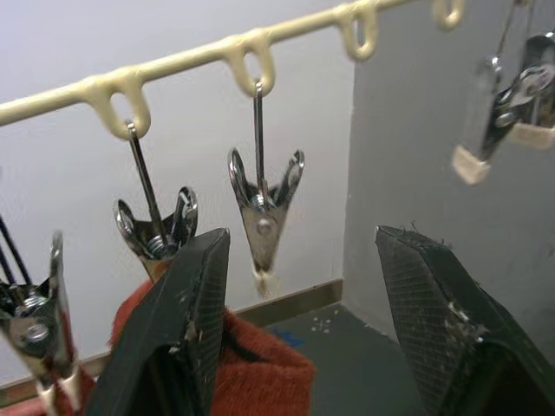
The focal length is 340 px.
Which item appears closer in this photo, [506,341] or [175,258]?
[506,341]

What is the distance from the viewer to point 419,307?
0.251ft

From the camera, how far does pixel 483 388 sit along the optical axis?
61 mm

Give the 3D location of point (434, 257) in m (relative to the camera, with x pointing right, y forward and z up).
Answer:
(0.037, 0.077, -0.012)

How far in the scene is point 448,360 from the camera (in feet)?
0.214

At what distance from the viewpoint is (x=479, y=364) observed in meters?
0.060

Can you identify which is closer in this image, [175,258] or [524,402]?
[524,402]

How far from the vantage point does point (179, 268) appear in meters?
0.077

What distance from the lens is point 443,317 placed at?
6.7 centimetres

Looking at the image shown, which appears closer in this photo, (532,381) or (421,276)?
(532,381)

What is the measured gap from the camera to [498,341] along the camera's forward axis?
0.058 metres

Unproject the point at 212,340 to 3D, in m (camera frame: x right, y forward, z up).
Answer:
(-0.013, 0.075, -0.030)

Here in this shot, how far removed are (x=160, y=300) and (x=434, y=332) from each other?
5.7 centimetres

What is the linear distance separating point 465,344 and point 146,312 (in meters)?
0.061

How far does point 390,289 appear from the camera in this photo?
3.80 inches

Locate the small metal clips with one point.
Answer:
(263,204)

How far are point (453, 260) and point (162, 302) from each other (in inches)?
2.52

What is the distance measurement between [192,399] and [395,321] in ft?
0.187
